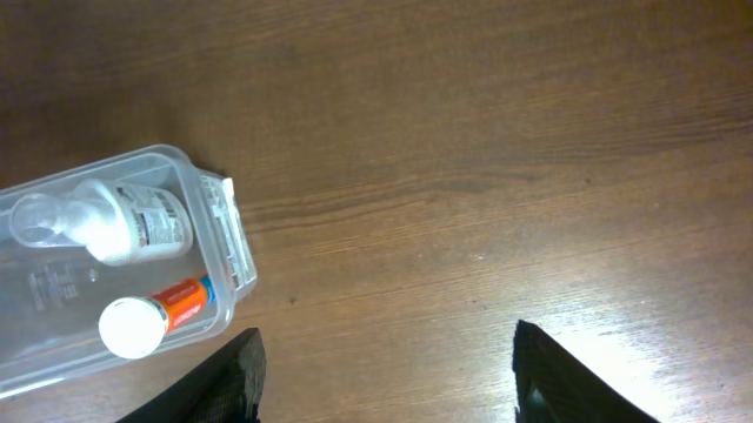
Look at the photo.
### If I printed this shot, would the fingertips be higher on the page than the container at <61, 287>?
No.

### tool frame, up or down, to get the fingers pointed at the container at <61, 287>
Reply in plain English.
Shift down.

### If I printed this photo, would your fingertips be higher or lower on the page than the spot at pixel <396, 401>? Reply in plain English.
In the photo, the fingertips appear higher than the spot at pixel <396, 401>.

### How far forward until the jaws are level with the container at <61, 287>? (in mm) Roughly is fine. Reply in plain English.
Approximately 218 millimetres.

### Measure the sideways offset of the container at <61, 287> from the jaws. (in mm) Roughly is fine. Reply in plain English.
It's 293 millimetres left.

